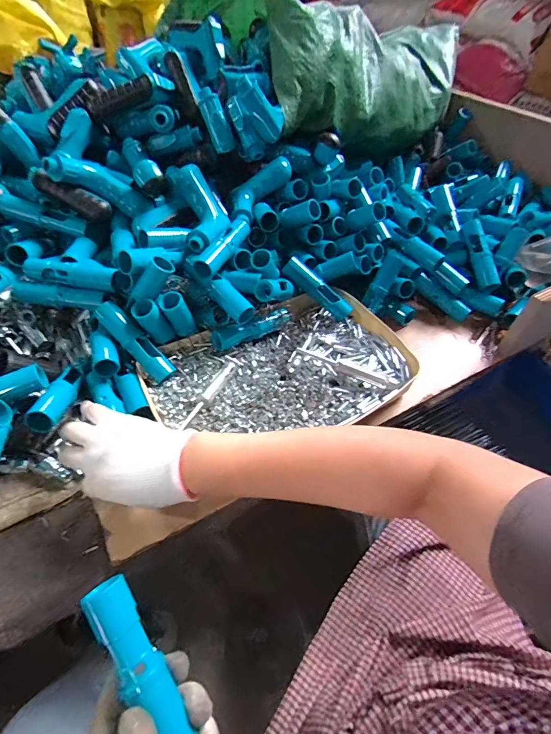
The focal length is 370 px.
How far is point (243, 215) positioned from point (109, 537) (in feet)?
1.50

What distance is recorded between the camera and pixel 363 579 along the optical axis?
50.6cm

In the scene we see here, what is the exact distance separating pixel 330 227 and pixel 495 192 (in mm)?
401

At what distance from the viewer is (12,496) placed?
0.41 meters

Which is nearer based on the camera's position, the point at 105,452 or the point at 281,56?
the point at 105,452

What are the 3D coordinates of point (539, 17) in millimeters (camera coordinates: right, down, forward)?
(1336, -1770, 1882)

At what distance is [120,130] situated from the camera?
574 millimetres

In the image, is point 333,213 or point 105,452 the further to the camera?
point 333,213

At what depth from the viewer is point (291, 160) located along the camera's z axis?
620mm

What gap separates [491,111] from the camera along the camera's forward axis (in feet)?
2.60

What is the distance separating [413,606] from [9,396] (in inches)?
21.04

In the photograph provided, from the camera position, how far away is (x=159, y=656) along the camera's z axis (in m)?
0.26

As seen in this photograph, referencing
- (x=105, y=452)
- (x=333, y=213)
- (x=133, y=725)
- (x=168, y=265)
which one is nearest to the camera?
(x=133, y=725)

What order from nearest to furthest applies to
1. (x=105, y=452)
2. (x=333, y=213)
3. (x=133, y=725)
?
1. (x=133, y=725)
2. (x=105, y=452)
3. (x=333, y=213)

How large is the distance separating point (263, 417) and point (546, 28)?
2.67 metres

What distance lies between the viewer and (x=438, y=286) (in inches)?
24.65

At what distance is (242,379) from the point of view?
1.603ft

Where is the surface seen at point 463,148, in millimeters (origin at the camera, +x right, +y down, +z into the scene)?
(408, -476, 810)

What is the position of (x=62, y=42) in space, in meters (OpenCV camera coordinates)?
(-1.063, -1.621, 1.856)

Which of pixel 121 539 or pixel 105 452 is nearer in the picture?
pixel 105 452

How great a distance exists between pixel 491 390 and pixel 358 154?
1.691 ft

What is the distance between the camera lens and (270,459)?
312 mm

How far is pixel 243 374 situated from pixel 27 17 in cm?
240.4
